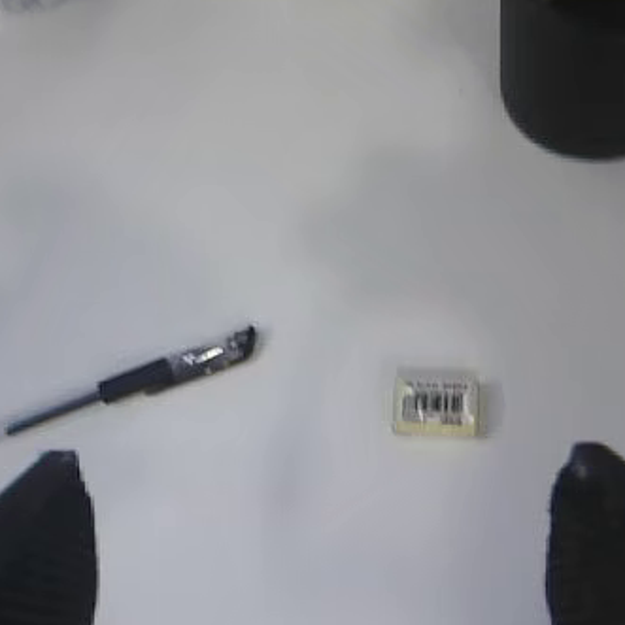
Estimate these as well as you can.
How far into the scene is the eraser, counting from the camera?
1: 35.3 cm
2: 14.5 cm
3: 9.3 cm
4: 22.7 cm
1: 35.3 cm
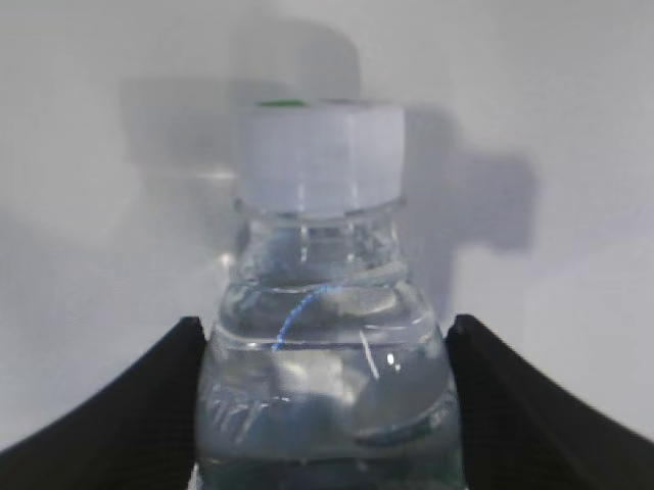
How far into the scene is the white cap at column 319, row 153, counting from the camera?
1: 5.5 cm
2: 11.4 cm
2: 11.4 cm
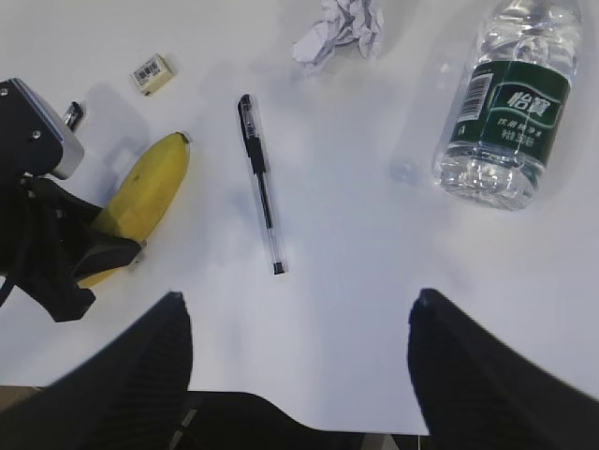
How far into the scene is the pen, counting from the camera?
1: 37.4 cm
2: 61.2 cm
1: 37.4 cm
